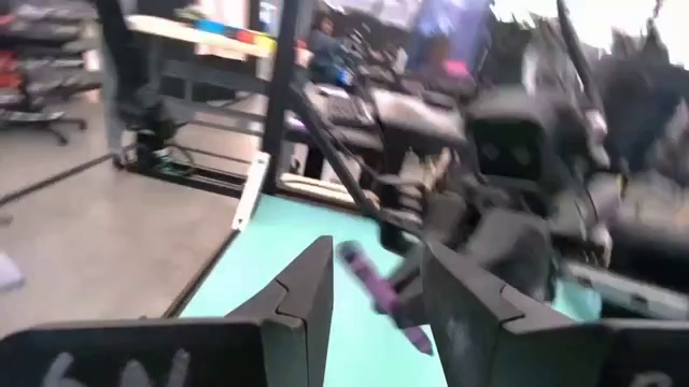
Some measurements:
[INFO] L/R of the purple crayon at pixel (350, 252) w.r.t. gripper: left
[INFO] fingertip approach offset of the purple crayon at pixel (350, 252) (centimeters): 2.8
